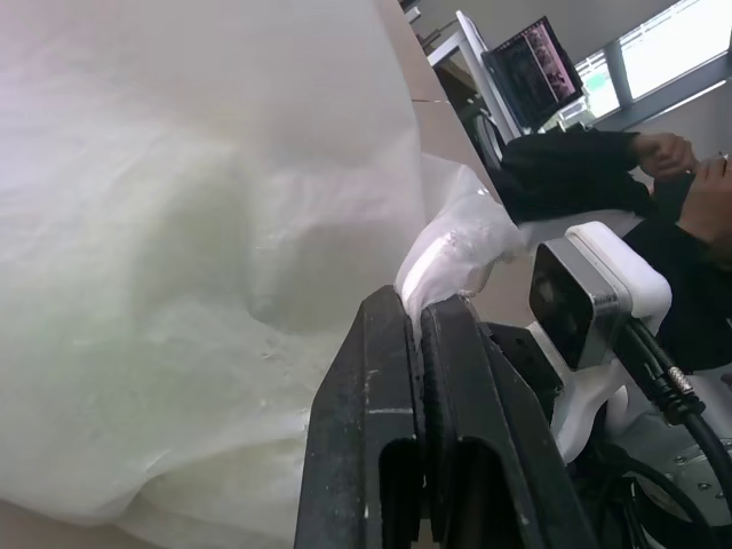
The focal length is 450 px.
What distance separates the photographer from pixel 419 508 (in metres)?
0.064

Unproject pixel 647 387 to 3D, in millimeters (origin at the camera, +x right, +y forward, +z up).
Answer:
(92, 146, -37)

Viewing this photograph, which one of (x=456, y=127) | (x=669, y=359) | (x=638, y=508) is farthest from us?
(x=456, y=127)

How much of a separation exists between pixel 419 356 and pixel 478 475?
0.020m

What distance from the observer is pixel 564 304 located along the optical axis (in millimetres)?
160

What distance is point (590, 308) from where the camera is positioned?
0.476 feet

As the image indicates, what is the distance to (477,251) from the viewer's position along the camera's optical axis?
0.301 ft

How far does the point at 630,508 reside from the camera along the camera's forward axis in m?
0.253

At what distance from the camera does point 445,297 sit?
84 millimetres

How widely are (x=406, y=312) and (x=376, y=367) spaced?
0.050 feet

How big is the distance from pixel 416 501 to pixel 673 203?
3.685 feet

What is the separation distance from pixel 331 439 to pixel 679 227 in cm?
110.4

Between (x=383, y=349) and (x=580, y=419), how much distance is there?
146 mm

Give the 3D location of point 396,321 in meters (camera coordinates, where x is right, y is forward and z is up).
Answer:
(0.005, 0.076, -0.008)

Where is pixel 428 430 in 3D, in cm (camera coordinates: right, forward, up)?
(0.9, 6.4, -2.2)

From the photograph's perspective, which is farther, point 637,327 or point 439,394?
point 637,327

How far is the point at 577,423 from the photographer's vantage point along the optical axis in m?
0.182

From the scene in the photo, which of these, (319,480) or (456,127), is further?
(456,127)

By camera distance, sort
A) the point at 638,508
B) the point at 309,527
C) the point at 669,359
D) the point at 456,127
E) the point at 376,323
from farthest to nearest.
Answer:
the point at 456,127, the point at 638,508, the point at 669,359, the point at 376,323, the point at 309,527

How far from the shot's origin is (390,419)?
0.202 feet

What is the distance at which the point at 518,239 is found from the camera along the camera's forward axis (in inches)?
4.30

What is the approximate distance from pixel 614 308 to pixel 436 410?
0.107m

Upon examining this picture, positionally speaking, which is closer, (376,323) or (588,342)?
(376,323)
